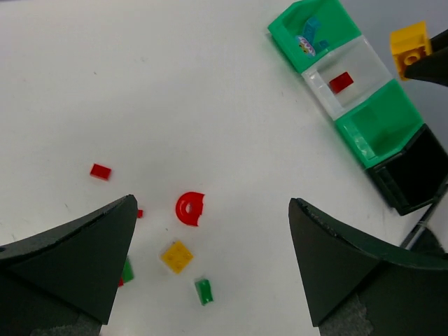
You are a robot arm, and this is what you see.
(1) To crop away whatever lies beyond the red lego at pixel column 343, row 80, on the side opposite the yellow brick at pixel column 178, row 255, which edge of the image would you trim, right or left?
Solution: right
(2) Which one, the yellow brick at pixel column 178, row 255 or the red lego at pixel column 343, row 80, is not the leftmost of the two?
Solution: the red lego
